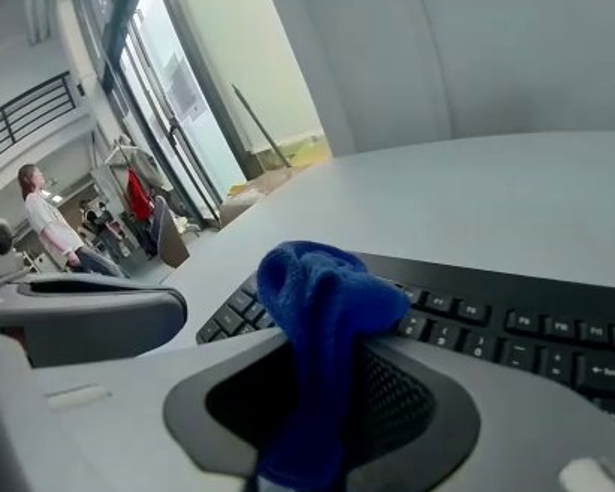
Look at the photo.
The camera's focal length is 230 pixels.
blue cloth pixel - [311, 290]
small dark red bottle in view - 0
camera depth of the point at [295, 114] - 108.0 cm
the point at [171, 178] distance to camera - 250.4 cm
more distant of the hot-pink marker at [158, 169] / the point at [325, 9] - not in frame
